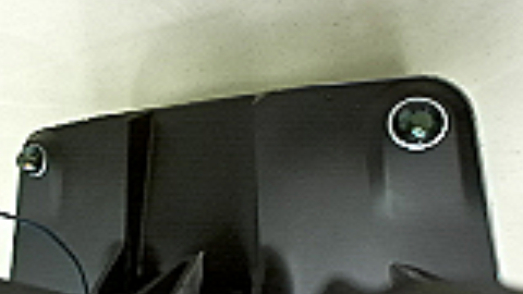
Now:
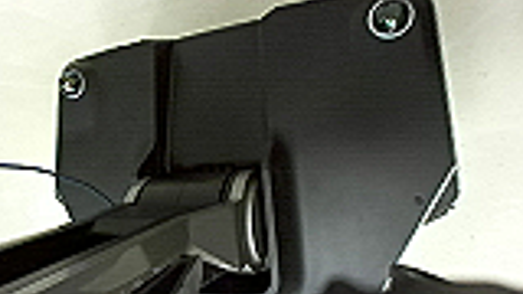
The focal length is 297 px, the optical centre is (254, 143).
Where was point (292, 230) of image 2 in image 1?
out of view
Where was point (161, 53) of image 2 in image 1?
[138, 129]
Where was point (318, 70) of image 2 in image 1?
[324, 177]
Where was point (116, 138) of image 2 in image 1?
[81, 231]
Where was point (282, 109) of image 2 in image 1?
[279, 224]
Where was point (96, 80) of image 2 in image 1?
[61, 157]
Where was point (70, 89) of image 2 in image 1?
[30, 168]
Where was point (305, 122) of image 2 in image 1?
[307, 244]
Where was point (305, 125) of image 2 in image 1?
[307, 248]
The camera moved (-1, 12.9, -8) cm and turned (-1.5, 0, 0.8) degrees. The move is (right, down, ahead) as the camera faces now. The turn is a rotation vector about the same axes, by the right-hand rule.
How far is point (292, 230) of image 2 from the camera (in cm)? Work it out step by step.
Same point in image 1: out of view, so can't triangulate
Depth by eye ~ 39.0 cm
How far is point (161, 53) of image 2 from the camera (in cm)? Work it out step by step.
Same point in image 1: (138, 129)
Lens distortion: small
With the camera's turn undone = (138, 129) rotated by (1.5, 0, -0.8) degrees = (138, 123)
Disparity in y = 123 - 53 = 70 px
Pixels from centre = 123 - 143 = -20 px
Depth = (focal length * move down - pixels from centre * move ahead) / disparity = (297 * 12.9 - (-20) * (-8)) / 70 = (3831.3 - 160) / 70 = 3671.3 / 70 = 52.4 cm
